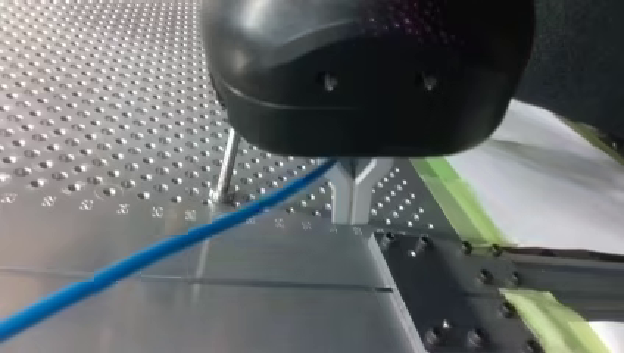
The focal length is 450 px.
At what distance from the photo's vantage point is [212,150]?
357mm

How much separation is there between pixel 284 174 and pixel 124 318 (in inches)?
6.95

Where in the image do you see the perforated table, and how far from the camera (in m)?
(87,88), 0.373 m

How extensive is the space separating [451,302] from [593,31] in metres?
0.671

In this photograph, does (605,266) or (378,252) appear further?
(605,266)

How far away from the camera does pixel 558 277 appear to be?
37.6 cm

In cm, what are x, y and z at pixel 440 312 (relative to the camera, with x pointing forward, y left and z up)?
(28.2, -7.8, -7.7)

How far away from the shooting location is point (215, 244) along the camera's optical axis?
275 mm

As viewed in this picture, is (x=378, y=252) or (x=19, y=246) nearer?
(x=19, y=246)

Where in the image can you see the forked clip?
(353, 183)

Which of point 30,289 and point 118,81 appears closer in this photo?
point 30,289

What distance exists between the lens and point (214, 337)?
0.223 meters

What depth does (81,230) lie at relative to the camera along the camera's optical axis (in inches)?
9.92

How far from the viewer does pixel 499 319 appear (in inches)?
11.78

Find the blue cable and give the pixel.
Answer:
(162,246)

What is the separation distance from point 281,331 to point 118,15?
0.452 meters

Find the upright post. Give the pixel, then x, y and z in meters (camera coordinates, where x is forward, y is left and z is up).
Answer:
[230,166], at (0.300, 0.058, 0.016)

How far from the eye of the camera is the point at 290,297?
0.259 meters

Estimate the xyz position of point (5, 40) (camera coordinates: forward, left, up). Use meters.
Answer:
(0.395, 0.277, 0.133)

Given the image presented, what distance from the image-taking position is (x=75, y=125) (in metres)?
0.329

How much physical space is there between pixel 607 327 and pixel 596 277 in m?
0.096
